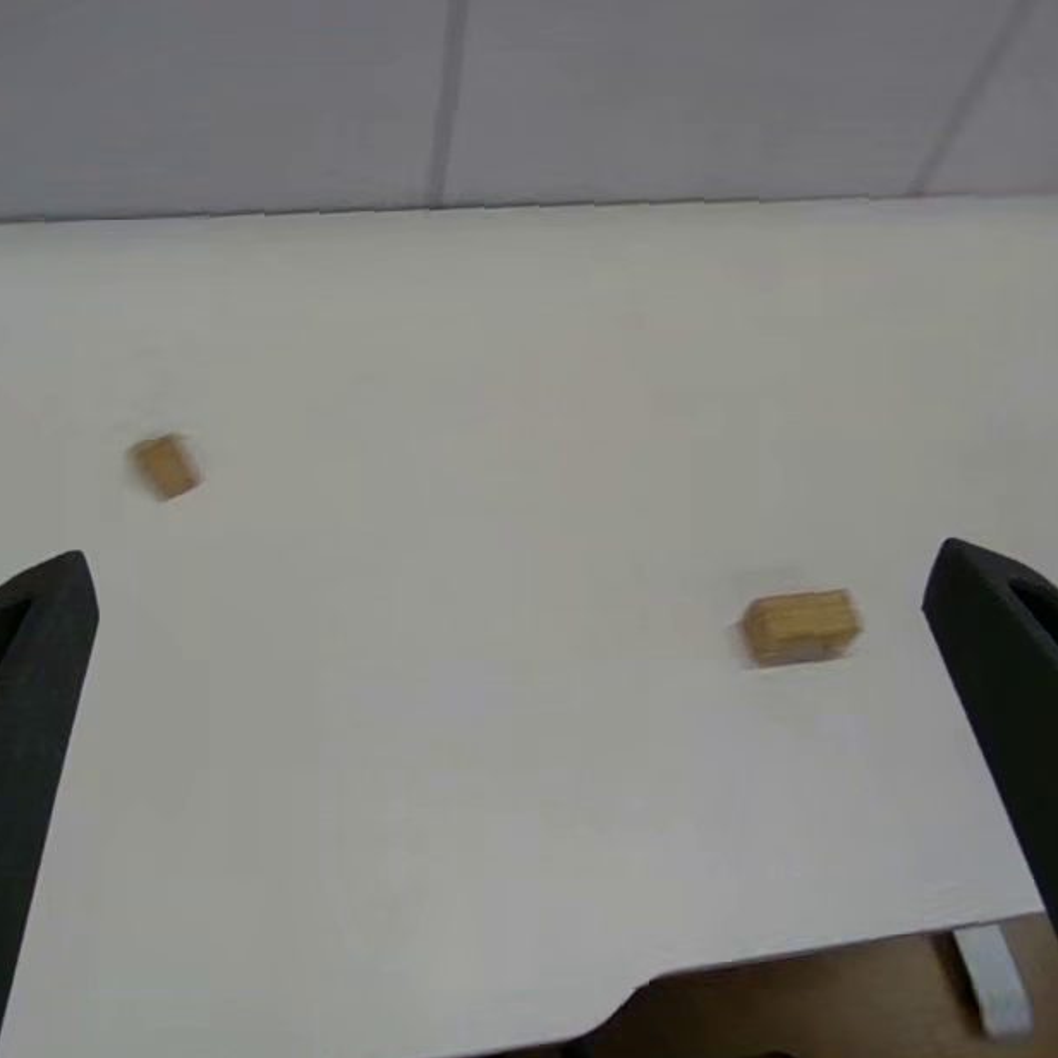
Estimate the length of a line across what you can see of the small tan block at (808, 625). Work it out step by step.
True size ≈ 6.7 cm
Edges: (743, 634), (857, 620)
Size in the image = √((857 - 743)² + (634 - 620)²) = 115 px
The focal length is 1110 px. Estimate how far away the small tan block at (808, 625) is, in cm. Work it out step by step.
Distance from the camera = focal length × true size / size in the image = 1110 × 6.7 / 115 = 64.7 cm
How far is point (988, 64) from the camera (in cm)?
77.7
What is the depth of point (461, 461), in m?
0.723
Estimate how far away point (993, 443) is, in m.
0.785
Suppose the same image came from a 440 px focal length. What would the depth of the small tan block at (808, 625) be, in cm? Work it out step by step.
Distance from the camera = focal length × true size / size in the image = 440 × 6.7 / 115 = 25.6 cm
